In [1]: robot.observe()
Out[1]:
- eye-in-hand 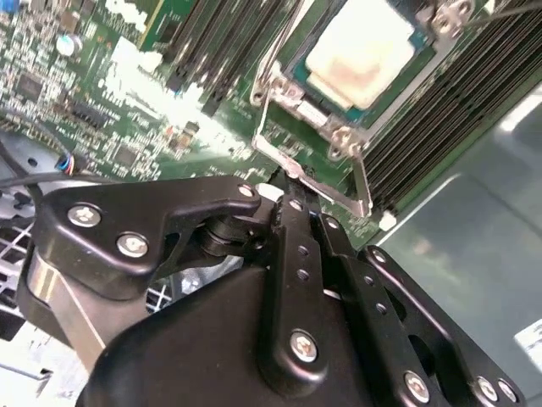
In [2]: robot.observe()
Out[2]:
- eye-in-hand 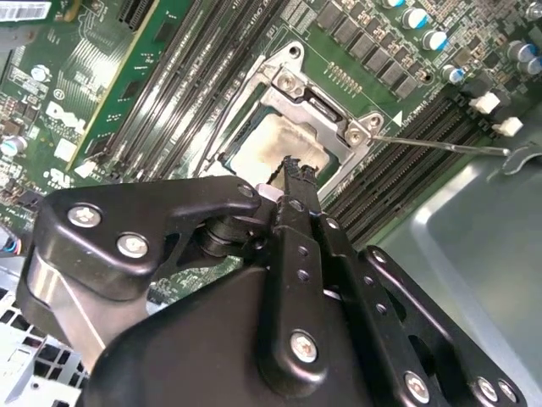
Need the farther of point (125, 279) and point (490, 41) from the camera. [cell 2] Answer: Point (490, 41).
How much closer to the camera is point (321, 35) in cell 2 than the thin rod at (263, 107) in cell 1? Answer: 3 cm.
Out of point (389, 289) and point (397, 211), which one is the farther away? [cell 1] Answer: Point (397, 211).
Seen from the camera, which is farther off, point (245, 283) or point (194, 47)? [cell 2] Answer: Point (194, 47).
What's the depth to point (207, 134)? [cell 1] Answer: 19 cm.
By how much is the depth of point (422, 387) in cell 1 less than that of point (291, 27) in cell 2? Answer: 9 cm.
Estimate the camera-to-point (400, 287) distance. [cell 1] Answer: 11 cm.
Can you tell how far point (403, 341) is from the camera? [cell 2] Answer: 8 cm.
